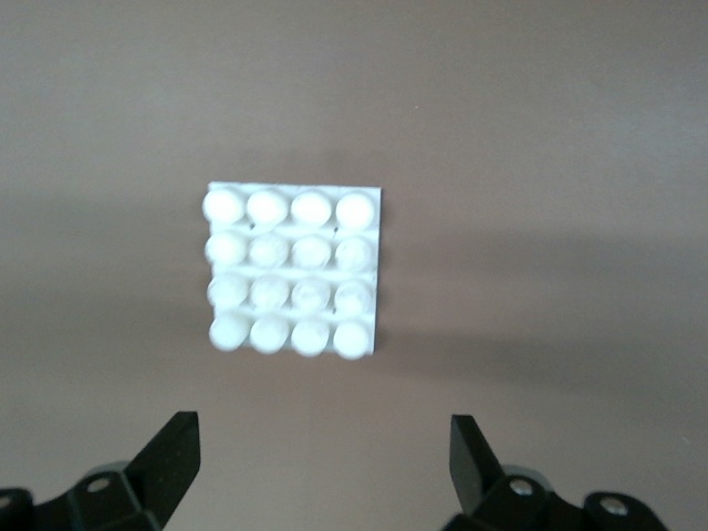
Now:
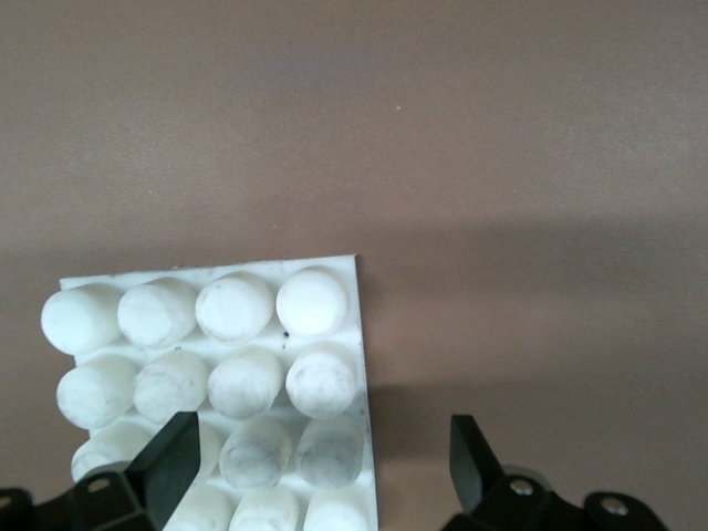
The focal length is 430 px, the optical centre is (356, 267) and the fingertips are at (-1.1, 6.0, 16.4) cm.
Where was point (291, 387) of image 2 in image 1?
[338, 255]
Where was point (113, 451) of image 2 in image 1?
[235, 281]
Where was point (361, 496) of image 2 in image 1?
[367, 324]
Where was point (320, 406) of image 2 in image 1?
[353, 266]
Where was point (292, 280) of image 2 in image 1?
[345, 197]
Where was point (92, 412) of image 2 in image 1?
[226, 256]
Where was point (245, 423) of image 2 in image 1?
[309, 273]
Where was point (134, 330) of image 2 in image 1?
[257, 213]
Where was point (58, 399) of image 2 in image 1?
[204, 250]
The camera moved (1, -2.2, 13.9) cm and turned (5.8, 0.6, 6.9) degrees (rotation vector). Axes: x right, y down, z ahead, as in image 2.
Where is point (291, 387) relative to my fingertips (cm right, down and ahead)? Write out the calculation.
Same point in image 1: (338, 255)
Lens distortion: small
Corrected for the turn = (338, 255) rotated by (-5.8, -0.6, -6.9) degrees = (335, 301)
Disparity in y = 301 - 387 = -86 px
Pixels from centre = 301 - 267 = 34 px
Depth = (focal length * move down - pixels from centre * move ahead) / disparity = (430 * (-2.2) - 34 * 13.9) / (-86) = (-946 - 472.6) / (-86) = -1418.6 / (-86) = 16.5 cm
Right of the camera = (x - centre x) * depth / focal length = (291 - 356) * 16.5 / 430 = -2.5 cm
Down from the camera = (y - centre y) * depth / focal length = (387 - 267) * 16.5 / 430 = 4.6 cm
Offset = (right, down, depth) - fingertips = (-2.5, 4.6, 16.5) - (-1.1, 6.0, 16.4) = (-1.4, -1.4, 0.1) cm
Between the fingers? maybe
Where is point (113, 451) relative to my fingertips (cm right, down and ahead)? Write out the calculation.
Same point in image 1: (235, 281)
Lens distortion: small
Corrected for the turn = (235, 281) rotated by (-5.8, -0.6, -6.9) degrees = (234, 340)
Disparity in x = 234 - 113 = 121 px
Pixels from centre = 234 - 356 = -122 px
Depth = (focal length * move right - pixels from centre * move ahead) / disparity = (430 * 1 - (-122) * 13.9) / 121 = (430 - (-1695.8)) / 121 = 2125.8 / 121 = 17.6 cm
Right of the camera: about -10.1 cm
Down from the camera: about 7.7 cm
Offset = (right, down, depth) - fingertips = (-10.1, 7.7, 17.6) - (-1.1, 6.0, 16.4) = (-9.0, 1.7, 1.2) cm
Between the fingers? no
